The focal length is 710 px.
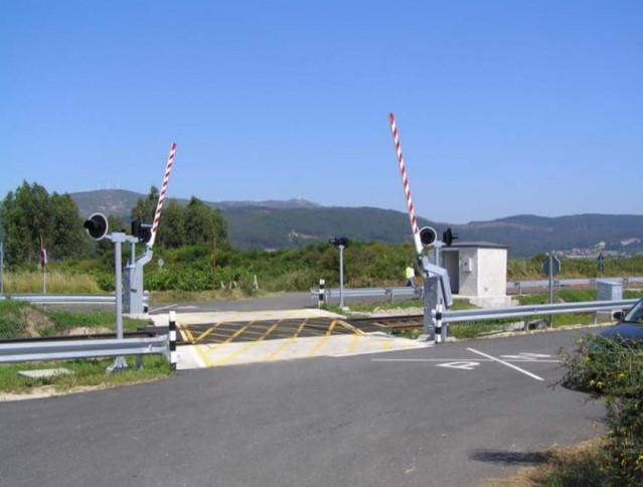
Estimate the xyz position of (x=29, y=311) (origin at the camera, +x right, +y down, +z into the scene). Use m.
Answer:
(-8.25, 1.92, 19.94)

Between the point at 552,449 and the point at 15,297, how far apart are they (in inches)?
821

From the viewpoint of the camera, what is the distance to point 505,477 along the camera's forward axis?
6.23 metres

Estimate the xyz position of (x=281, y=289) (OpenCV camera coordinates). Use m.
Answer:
(-2.41, 2.74, 42.28)

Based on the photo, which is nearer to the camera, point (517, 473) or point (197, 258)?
point (517, 473)

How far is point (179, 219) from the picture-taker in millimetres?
76000

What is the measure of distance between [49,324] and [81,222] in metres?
45.6

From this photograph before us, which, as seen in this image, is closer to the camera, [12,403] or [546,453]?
[546,453]

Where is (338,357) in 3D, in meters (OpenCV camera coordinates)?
(0.36, 2.39, 14.76)

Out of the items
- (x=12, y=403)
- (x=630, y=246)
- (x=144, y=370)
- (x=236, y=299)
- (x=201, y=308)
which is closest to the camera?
(x=12, y=403)

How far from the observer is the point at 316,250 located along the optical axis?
57.0 metres

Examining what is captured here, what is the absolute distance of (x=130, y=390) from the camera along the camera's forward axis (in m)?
11.0

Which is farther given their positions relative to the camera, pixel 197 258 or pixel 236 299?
pixel 197 258

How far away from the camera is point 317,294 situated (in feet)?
95.5

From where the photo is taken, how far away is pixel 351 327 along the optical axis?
68.3 feet

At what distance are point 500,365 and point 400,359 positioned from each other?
209cm

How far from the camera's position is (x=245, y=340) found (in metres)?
17.7

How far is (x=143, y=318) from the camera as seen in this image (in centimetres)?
2220

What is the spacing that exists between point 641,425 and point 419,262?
1364 cm

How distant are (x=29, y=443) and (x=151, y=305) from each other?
81.3ft

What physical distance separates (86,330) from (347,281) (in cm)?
2693

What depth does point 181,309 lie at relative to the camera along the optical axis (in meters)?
28.7

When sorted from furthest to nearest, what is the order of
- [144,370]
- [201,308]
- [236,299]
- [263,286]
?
[263,286] > [236,299] > [201,308] > [144,370]
